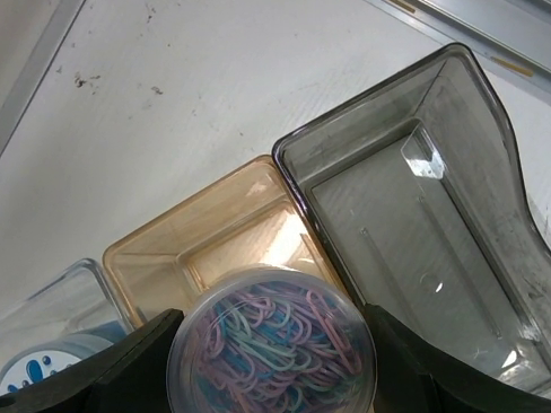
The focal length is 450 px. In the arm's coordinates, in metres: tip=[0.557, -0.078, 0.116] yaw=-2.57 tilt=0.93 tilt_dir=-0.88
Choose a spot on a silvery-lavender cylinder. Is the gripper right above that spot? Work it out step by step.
Silvery-lavender cylinder: at (272, 370)
Spot straight below the gripper: (275, 318)
Offset right in the image ≈ 0.005 m
Offset up in the image ≈ -0.011 m
Image right, in the arm's axes = (cos(yaw), sin(yaw)) = (cos(-2.57), sin(-2.57)) = (-0.841, -0.541)
Image up, in the arm's axes = (-sin(yaw), cos(yaw)) = (0.541, -0.841)
Move = offset right * image right + offset up * image up = 0.005 * (-0.841, -0.541) + (-0.011) * (0.541, -0.841) = (-0.010, 0.007) m
New position = tip + move = (0.557, -0.078) + (-0.010, 0.007) = (0.547, -0.071) m
Distance to move = sqrt((-0.010)^2 + 0.007^2) = 0.012 m
Lined up (within 0.02 m)? 0.012 < 0.02, so yes
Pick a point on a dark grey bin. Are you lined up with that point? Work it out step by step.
Dark grey bin: at (425, 223)
Spot straight below the gripper: (275, 318)
Offset right in the image ≈ 0.060 m
Offset up in the image ≈ 0.040 m
Image right, in the arm's axes = (cos(yaw), sin(yaw)) = (cos(-2.57), sin(-2.57)) = (-0.841, -0.541)
Image up, in the arm's axes = (-sin(yaw), cos(yaw)) = (0.541, -0.841)
Move = offset right * image right + offset up * image up = 0.060 * (-0.841, -0.541) + 0.040 * (0.541, -0.841) = (-0.029, -0.066) m
New position = tip + move = (0.557, -0.078) + (-0.029, -0.066) = (0.528, -0.144) m
Distance to move = sqrt((-0.029)^2 + (-0.066)^2) = 0.072 m
Lined up (within 0.02 m)? 0.072 >= 0.02, so no
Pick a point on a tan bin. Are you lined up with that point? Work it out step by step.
Tan bin: at (193, 252)
Spot straight below the gripper: (275, 318)
Offset right in the image ≈ -0.059 m
Offset up in the image ≈ 0.028 m
Image right, in the arm's axes = (cos(yaw), sin(yaw)) = (cos(-2.57), sin(-2.57)) = (-0.841, -0.541)
Image up, in the arm's axes = (-sin(yaw), cos(yaw)) = (0.541, -0.841)
Move = offset right * image right + offset up * image up = -0.059 * (-0.841, -0.541) + 0.028 * (0.541, -0.841) = (0.065, 0.008) m
New position = tip + move = (0.557, -0.078) + (0.065, 0.008) = (0.622, -0.070) m
Distance to move = sqrt(0.065^2 + 0.008^2) = 0.065 m
Lined up (within 0.02 m)? 0.065 >= 0.02, so no
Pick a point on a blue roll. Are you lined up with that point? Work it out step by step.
Blue roll: at (41, 365)
Spot straight below the gripper: (275, 318)
Offset right in the image ≈ -0.092 m
Offset up in the image ≈ -0.018 m
Image right, in the arm's axes = (cos(yaw), sin(yaw)) = (cos(-2.57), sin(-2.57)) = (-0.841, -0.541)
Image up, in the arm's axes = (-sin(yaw), cos(yaw)) = (0.541, -0.841)
Move = offset right * image right + offset up * image up = -0.092 * (-0.841, -0.541) + (-0.018) * (0.541, -0.841) = (0.068, 0.065) m
New position = tip + move = (0.557, -0.078) + (0.068, 0.065) = (0.625, -0.013) m
Distance to move = sqrt(0.068^2 + 0.065^2) = 0.094 m
Lined up (within 0.02 m)? 0.094 >= 0.02, so no
